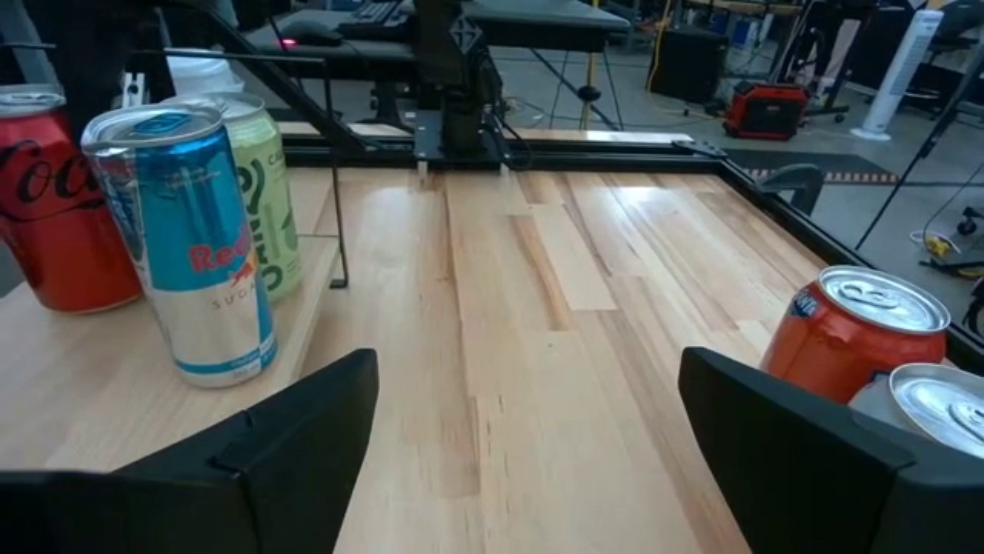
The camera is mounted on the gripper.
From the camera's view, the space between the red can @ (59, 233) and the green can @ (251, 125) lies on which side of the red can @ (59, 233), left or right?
Right
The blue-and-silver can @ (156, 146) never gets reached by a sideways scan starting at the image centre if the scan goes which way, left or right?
Right
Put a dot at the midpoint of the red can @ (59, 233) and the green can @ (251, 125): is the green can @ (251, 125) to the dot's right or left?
Right
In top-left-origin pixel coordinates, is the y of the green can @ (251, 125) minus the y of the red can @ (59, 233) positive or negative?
Negative
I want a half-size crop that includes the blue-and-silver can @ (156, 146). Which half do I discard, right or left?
Right
